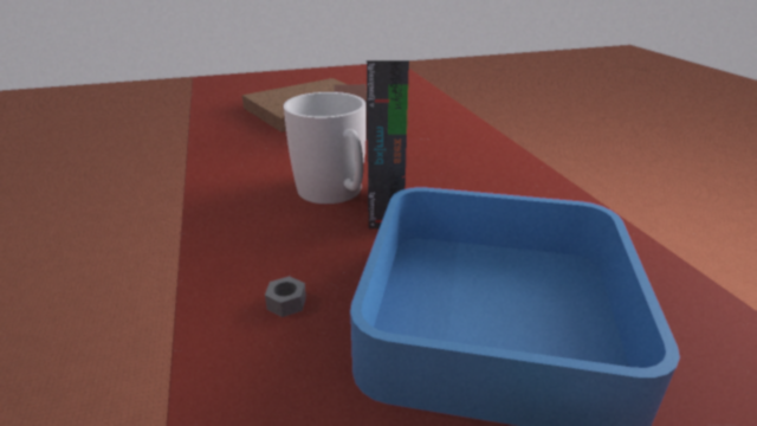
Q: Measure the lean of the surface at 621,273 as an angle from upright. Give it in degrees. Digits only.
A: 0
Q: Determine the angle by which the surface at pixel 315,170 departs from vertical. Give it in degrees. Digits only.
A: 4
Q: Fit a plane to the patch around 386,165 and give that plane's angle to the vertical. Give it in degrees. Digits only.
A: 0
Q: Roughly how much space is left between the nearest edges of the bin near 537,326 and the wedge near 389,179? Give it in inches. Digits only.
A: 0.7
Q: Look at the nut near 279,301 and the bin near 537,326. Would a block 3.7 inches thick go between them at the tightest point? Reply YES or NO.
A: NO.
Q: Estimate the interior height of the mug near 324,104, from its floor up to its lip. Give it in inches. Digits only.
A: 4.4
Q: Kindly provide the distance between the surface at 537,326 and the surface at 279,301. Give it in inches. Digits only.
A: 8.8
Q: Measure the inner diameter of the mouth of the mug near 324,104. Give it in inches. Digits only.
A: 3.6
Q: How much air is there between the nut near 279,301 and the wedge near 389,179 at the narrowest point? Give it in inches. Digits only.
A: 5.2
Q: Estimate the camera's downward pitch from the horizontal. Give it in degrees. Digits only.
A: 30
